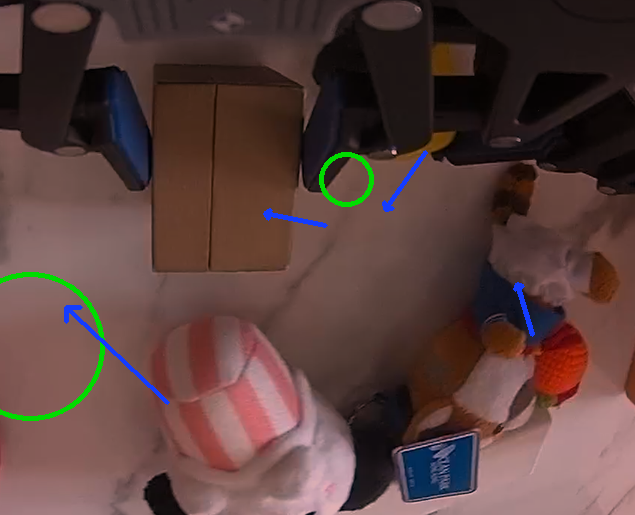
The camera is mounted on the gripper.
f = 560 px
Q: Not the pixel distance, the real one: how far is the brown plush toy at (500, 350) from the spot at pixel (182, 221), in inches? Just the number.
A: 5.6
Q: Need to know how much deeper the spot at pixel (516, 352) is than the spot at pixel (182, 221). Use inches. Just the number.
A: 3.1
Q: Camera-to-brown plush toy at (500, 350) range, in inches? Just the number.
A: 8.7
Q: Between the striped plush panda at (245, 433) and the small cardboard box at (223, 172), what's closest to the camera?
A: small cardboard box
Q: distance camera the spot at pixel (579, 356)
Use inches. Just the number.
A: 10.6
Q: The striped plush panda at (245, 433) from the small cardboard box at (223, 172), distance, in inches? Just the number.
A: 4.1
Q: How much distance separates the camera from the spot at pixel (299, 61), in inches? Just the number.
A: 8.2
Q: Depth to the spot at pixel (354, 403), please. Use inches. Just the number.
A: 11.4
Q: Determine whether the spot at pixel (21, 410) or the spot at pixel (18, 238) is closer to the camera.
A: spot at pixel (18, 238)
